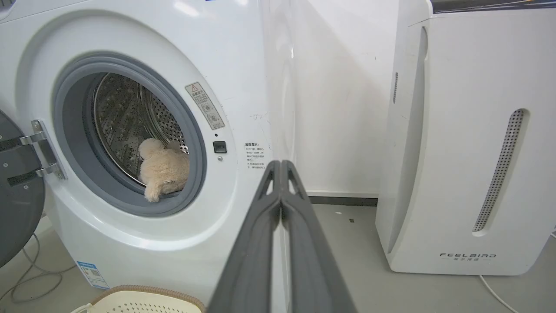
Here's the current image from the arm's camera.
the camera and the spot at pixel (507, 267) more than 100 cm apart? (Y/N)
N
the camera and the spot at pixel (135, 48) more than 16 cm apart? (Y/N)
Y
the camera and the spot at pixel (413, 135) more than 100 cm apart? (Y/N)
N
